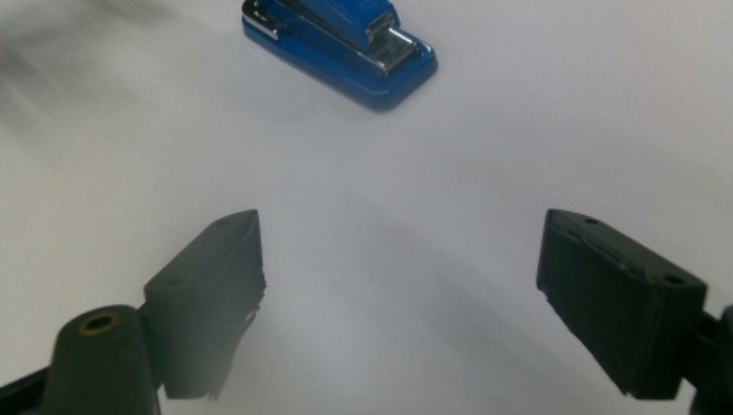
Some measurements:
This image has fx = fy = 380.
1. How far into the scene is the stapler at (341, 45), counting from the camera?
roughly 0.200 metres
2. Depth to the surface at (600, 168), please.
roughly 0.163 metres
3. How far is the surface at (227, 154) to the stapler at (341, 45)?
roughly 0.084 metres
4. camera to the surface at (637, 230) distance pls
roughly 0.147 metres
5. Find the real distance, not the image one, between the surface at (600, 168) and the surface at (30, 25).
roughly 0.413 metres
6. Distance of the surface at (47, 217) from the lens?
roughly 0.197 metres
